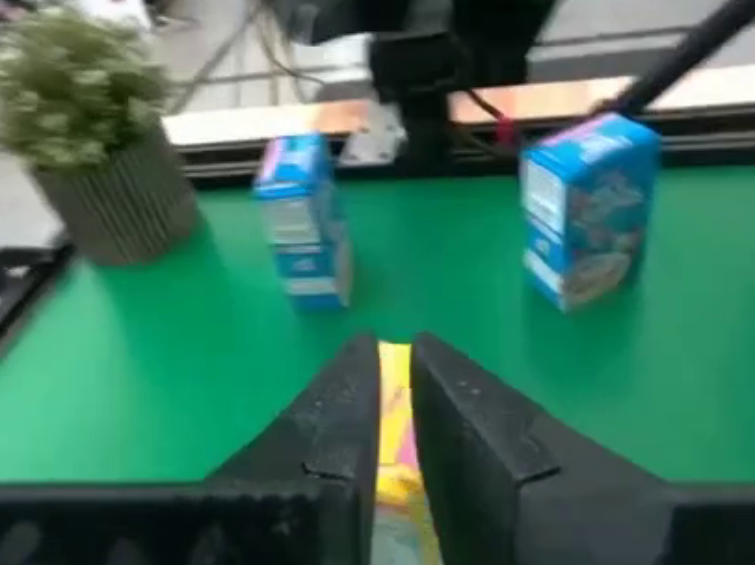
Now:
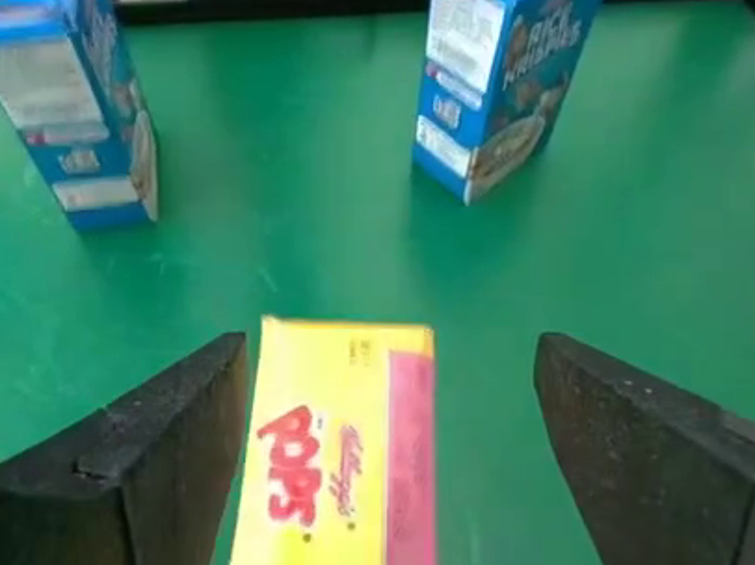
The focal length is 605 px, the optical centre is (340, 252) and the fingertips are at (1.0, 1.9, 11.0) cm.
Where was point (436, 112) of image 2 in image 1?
[535, 246]
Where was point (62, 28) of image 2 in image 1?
[303, 192]
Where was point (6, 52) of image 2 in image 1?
[274, 203]
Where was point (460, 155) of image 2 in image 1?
[553, 276]
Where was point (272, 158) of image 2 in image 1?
[438, 269]
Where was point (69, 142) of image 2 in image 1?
[300, 254]
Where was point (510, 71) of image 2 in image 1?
[578, 221]
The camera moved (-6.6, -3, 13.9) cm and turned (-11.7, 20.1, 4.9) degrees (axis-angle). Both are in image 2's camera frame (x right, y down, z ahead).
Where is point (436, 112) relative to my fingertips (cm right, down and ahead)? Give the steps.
Match in image 1: (535, 246)
Lens distortion: small
Corrected for the turn = (535, 246) rotated by (11.7, -20.1, -4.9) degrees = (311, 115)
Disparity in x = 311 - 436 = -125 px
Pixels from centre = 311 - 340 = -29 px
Depth = (focal length * move right - pixels from centre * move ahead) / disparity = (605 * (-6.6) - (-29) * 13.9) / (-125) = (-3993 - (-403.1)) / (-125) = -3589.9 / (-125) = 28.7 cm
Right of the camera = (x - centre x) * depth / focal length = (436 - 340) * 28.7 / 605 = 4.6 cm
Down from the camera = (y - centre y) * depth / focal length = (112 - 252) * 28.7 / 605 = -6.6 cm
From the fingertips = (right, down, depth) - fingertips = (4.6, -6.6, 28.7) - (1.0, 1.9, 11.0) = (3.6, -8.5, 17.7) cm
Between the fingers? no
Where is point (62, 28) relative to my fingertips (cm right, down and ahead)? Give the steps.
Match in image 1: (303, 192)
Lens distortion: small, but the shift is too small to rely on once the turn is undone
Estimated depth ~ 22.0 cm
Right of the camera = (x - centre x) * depth / focal length = (62 - 340) * 22.0 / 605 = -10.1 cm
Down from the camera = (y - centre y) * depth / focal length = (28 - 252) * 22.0 / 605 = -8.1 cm
From the fingertips = (right, down, depth) - fingertips = (-10.1, -8.1, 22.0) - (1.0, 1.9, 11.0) = (-11.1, -10.0, 11.0) cm
Between the fingers? no
